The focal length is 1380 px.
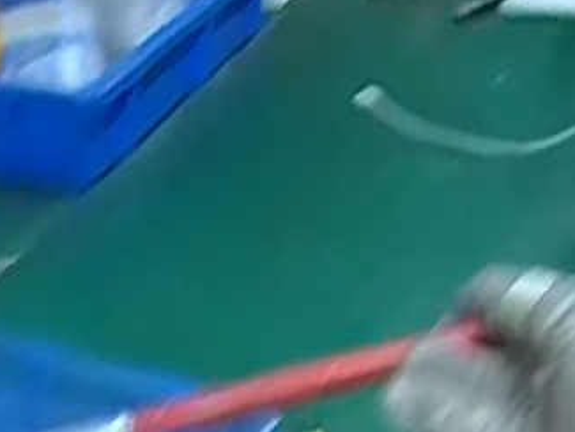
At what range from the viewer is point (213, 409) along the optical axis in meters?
0.41

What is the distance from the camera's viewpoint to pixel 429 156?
3.250ft

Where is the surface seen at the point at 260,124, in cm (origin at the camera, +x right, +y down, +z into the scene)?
(-1.9, -6.4, 97.6)

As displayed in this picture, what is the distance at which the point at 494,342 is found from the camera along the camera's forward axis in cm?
41.8

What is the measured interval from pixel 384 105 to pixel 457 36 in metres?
0.30

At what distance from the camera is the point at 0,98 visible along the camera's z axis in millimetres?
897

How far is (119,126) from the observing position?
3.050ft

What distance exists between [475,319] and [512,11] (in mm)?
986

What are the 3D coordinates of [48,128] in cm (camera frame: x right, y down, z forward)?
(-15.5, -5.7, 89.6)

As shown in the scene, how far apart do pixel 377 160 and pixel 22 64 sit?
10.43 inches

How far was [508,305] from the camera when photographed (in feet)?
1.35

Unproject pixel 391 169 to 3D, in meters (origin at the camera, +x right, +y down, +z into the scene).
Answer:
(0.076, -0.034, 0.996)

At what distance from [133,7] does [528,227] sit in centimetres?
34.7

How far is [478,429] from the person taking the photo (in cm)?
40.6

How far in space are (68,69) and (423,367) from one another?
22.49 inches

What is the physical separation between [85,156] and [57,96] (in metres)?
0.04

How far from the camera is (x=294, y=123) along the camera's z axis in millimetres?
1001

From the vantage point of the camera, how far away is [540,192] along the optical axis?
3.034ft
